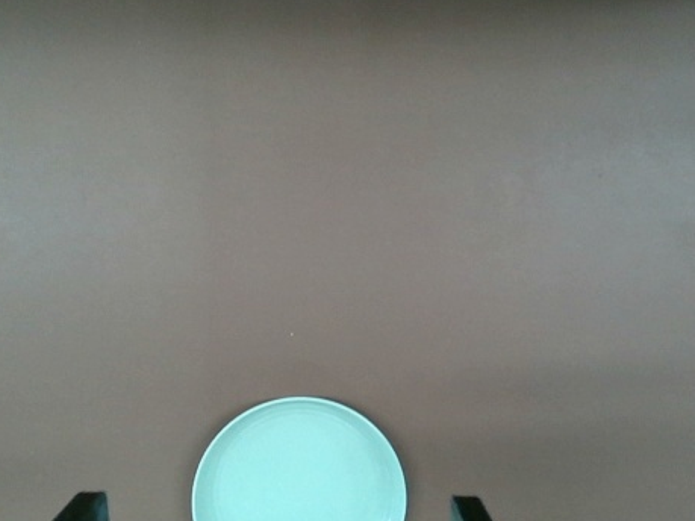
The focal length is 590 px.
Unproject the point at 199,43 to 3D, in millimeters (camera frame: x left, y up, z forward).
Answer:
(137, 199, 544)

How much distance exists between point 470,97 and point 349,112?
115 mm

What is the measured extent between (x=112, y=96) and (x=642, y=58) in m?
0.50

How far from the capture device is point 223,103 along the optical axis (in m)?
0.55

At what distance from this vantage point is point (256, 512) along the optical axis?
543mm

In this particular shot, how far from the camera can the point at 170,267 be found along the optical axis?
541 millimetres

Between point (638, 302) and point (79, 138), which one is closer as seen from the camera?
point (79, 138)

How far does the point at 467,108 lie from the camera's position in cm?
56.4

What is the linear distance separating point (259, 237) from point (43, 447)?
28.6 centimetres

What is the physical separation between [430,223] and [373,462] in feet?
0.77

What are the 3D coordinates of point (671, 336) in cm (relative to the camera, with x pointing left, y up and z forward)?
(-31.7, -7.5, 58.0)

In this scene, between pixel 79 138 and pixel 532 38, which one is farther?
pixel 532 38

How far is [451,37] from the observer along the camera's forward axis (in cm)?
56.4

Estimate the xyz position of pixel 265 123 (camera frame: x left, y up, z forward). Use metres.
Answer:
(0.076, 0.126, 0.549)

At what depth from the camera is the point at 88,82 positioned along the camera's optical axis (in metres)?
0.54

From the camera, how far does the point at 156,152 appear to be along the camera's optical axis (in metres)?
0.54

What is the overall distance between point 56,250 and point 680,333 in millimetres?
603

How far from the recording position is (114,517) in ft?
1.76

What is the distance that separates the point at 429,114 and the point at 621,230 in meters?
0.22

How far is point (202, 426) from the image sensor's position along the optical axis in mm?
543
